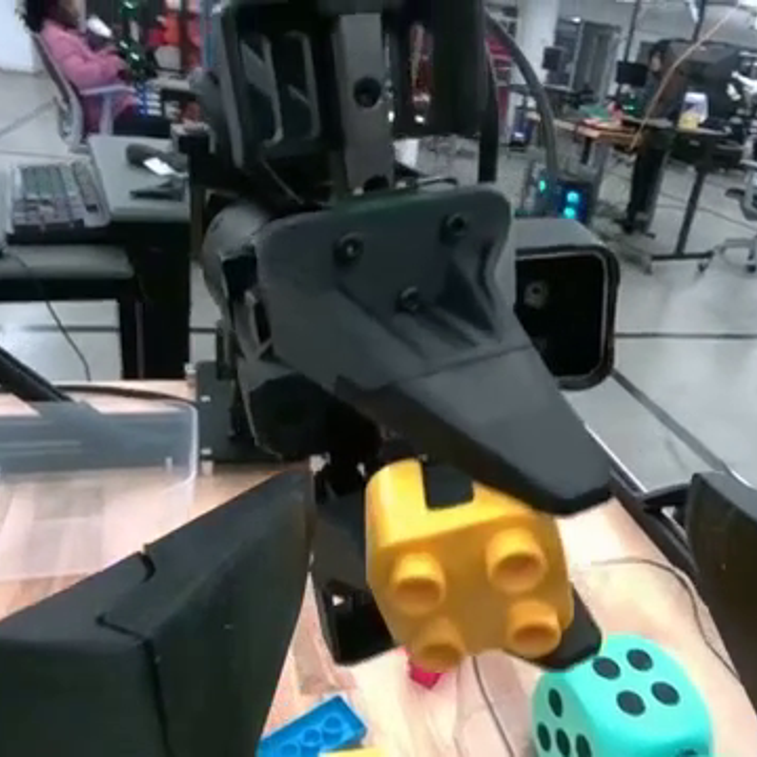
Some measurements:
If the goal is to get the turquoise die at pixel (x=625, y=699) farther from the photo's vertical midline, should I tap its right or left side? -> left
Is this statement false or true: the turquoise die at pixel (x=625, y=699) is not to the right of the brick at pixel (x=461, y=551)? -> false
